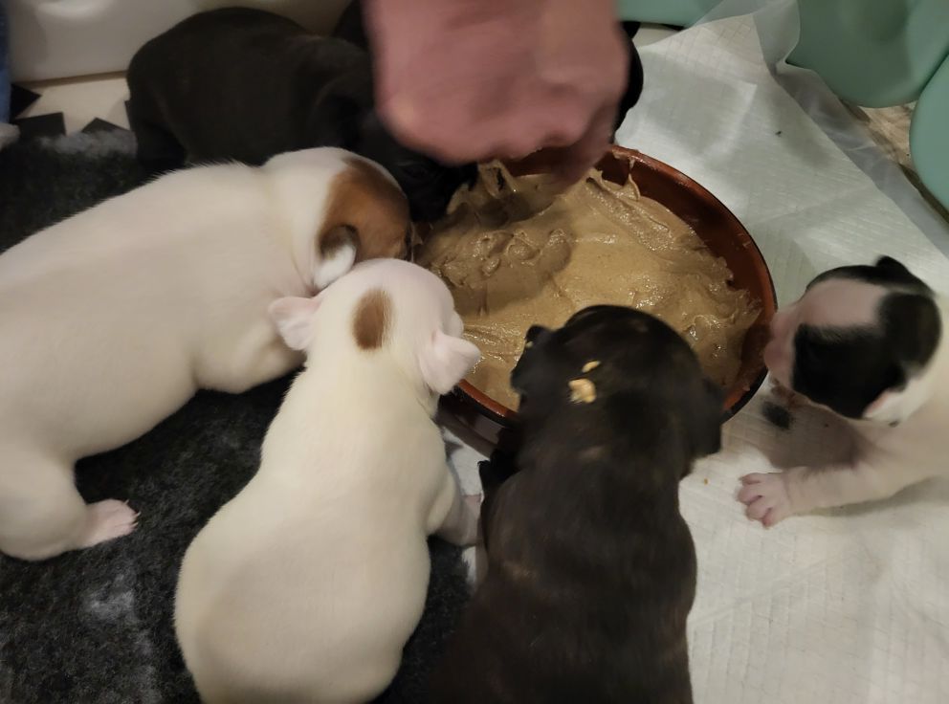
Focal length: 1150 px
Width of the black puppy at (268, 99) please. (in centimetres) 8.3
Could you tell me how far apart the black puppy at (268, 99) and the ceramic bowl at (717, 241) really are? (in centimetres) 26.7
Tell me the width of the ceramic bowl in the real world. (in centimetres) 19.2
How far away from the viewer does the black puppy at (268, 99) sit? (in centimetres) 64.4
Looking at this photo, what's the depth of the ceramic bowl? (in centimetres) 66.6
